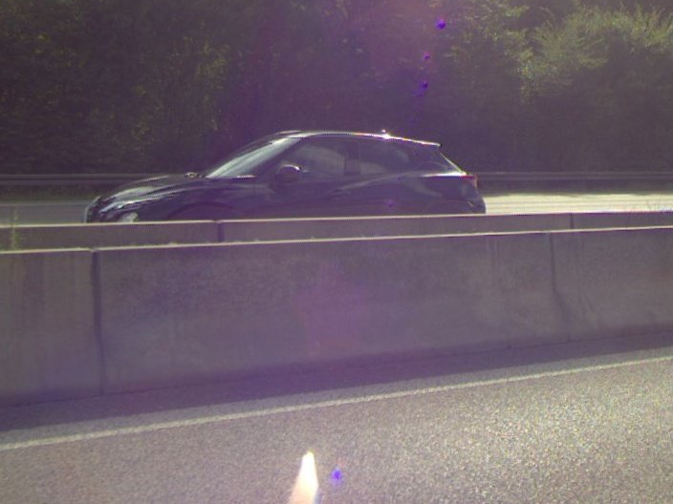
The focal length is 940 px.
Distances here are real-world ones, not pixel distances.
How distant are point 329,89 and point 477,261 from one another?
3101 cm

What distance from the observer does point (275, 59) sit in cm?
3718

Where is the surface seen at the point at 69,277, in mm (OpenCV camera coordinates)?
(-1577, 132, 5792)

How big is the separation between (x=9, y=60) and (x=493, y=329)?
29485mm

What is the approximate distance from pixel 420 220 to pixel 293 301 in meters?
2.18

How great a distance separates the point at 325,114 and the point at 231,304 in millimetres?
35167

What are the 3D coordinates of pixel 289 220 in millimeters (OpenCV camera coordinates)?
(-371, -254, 7679)

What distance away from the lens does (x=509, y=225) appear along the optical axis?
728 centimetres

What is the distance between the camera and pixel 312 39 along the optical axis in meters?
36.0

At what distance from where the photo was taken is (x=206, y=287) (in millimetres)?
6233

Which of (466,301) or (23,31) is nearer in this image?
(466,301)

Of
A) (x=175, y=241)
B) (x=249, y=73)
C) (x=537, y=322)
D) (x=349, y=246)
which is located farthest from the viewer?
(x=249, y=73)

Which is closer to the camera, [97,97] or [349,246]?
[349,246]

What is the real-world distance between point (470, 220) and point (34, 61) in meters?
26.6

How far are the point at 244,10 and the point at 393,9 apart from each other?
7.40m

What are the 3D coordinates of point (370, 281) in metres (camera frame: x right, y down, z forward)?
(0.25, 0.19, 6.65)

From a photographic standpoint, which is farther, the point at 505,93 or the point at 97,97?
the point at 505,93

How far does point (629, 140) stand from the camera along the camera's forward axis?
1794 inches

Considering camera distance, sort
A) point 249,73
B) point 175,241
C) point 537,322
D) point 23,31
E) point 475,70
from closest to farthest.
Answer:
point 175,241 < point 537,322 < point 23,31 < point 249,73 < point 475,70

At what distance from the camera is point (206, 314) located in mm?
6054

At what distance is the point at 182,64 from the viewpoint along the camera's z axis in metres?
35.1

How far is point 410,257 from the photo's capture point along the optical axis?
22.4 ft

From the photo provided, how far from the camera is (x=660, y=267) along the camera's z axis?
26.0ft
